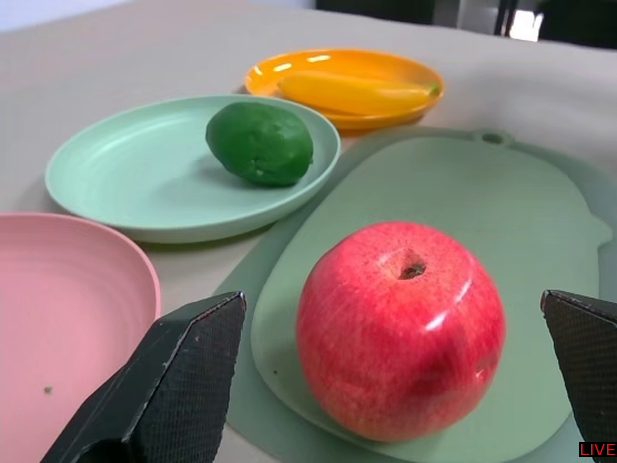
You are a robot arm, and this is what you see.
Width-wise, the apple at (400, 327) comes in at 73 millimetres.
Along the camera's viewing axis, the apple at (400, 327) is 133 millimetres out.
